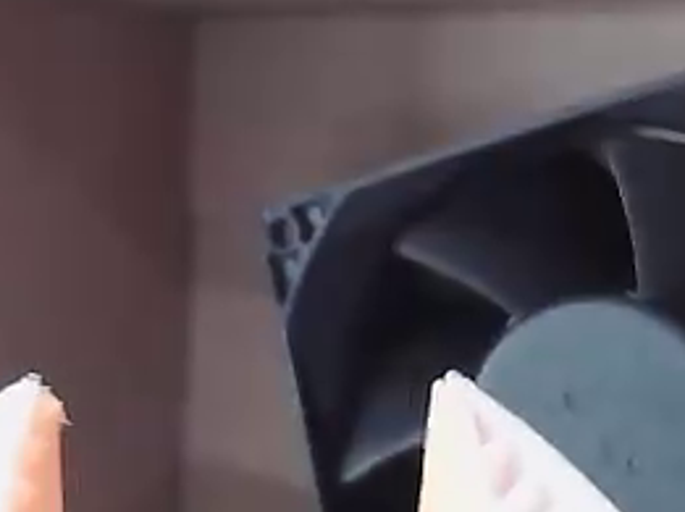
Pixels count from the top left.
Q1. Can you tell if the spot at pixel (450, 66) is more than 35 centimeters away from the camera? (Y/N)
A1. N

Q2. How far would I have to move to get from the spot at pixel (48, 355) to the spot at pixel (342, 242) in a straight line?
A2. 5.8 centimeters

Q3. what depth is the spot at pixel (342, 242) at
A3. 21.4 centimeters

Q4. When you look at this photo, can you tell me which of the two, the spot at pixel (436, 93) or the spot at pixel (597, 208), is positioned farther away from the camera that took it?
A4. The spot at pixel (436, 93)

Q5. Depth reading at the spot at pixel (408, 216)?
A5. 21.2 centimeters

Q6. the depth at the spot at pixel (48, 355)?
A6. 23.9 centimeters

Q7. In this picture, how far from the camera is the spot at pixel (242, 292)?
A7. 26.3 centimeters

